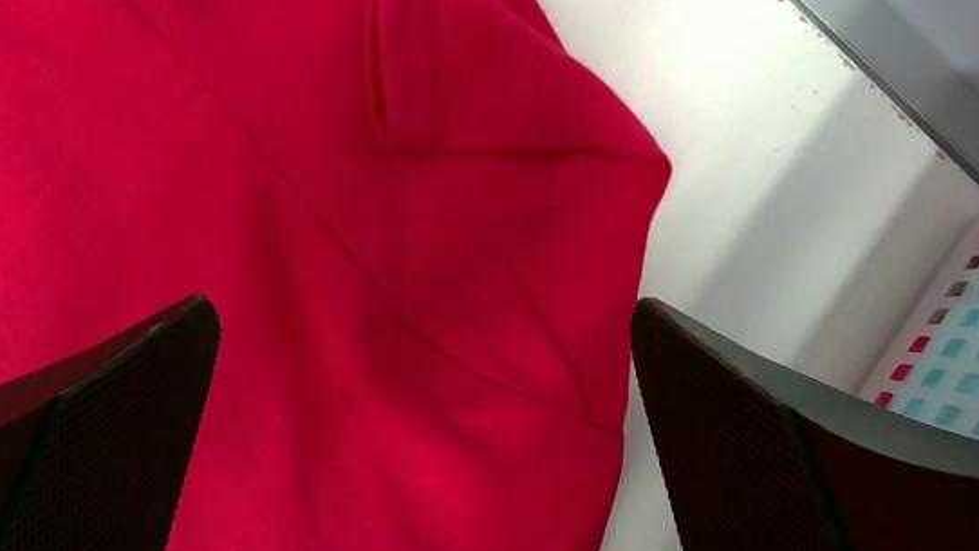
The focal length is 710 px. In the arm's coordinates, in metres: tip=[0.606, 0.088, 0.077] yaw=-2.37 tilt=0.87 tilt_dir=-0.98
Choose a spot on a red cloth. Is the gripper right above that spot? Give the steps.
Red cloth: at (232, 51)
Going straight down, the gripper lands at: (384, 287)
Error right in the image ≈ -0.042 m
Error up in the image ≈ 0.063 m
Image right, in the arm's axes = (cos(yaw), sin(yaw)) = (cos(-2.37), sin(-2.37)) = (-0.717, -0.697)
Image up, in the arm's axes = (-sin(yaw), cos(yaw)) = (0.697, -0.717)
Move = error right × image right + error up × image up = -0.042 × (-0.717, -0.697) + 0.063 × (0.697, -0.717) = (0.074, -0.016) m
Goal = tip + move = (0.606, 0.088) + (0.074, -0.016) = (0.680, 0.072) m
Length of the move = √(0.074² + (-0.016)²) = 0.076 m
Lined up (within 0.02 m)? 0.076 ≥ 0.02, so no
